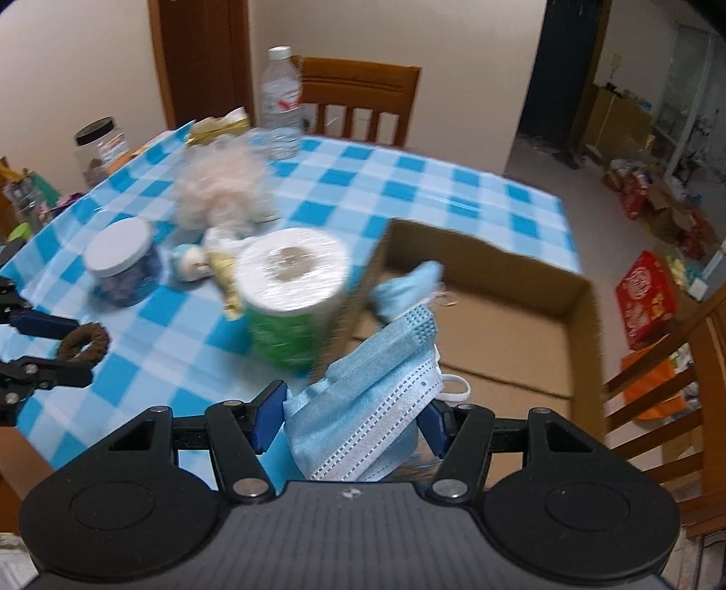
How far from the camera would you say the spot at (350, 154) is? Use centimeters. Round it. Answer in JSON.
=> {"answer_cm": 61}
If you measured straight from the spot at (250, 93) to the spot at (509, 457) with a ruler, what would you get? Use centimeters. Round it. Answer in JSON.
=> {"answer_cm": 248}
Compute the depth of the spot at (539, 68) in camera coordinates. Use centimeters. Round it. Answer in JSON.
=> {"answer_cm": 245}
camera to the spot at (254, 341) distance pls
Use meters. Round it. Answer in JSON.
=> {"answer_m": 0.34}
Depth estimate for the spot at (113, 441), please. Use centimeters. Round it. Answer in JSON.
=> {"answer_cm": 6}
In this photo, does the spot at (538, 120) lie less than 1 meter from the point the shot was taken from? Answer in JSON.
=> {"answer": false}
